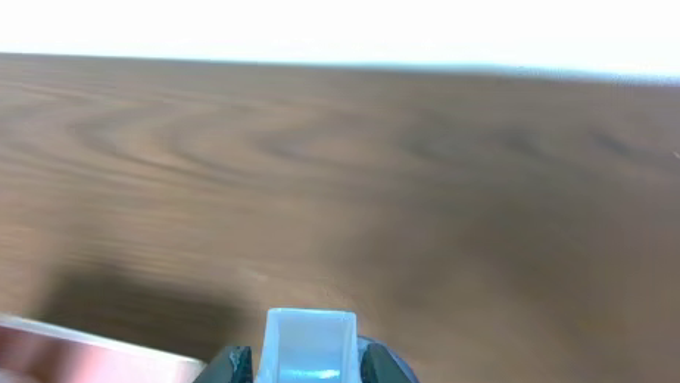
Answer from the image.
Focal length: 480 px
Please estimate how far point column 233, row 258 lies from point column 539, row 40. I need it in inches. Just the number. 13.3
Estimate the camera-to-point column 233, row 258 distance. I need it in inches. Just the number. 16.4
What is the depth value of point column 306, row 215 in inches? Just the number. 17.0
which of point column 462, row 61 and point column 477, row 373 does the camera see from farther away point column 462, row 61
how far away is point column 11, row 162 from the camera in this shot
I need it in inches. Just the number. 18.4
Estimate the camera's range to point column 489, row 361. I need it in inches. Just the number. 14.6
